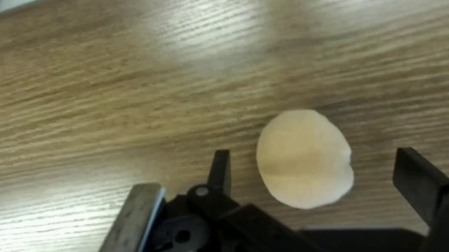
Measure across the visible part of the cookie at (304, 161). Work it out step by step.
Physical size ≈ 5.7 cm
Endpoints: (299, 109), (309, 208)
Size in the image = sqrt((309 - 299)^2 + (208 - 109)^2) = 100 px
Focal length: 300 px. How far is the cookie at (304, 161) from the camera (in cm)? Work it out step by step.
Depth = focal length * physical size / size in the image = 300 * 5.7 / 100 = 17.1 cm
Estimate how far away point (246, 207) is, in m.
0.096
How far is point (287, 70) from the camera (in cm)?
17.9
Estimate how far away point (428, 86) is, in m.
0.167
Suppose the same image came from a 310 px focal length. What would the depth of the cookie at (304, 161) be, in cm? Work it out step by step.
Depth = focal length * physical size / size in the image = 310 * 5.7 / 100 = 17.7 cm
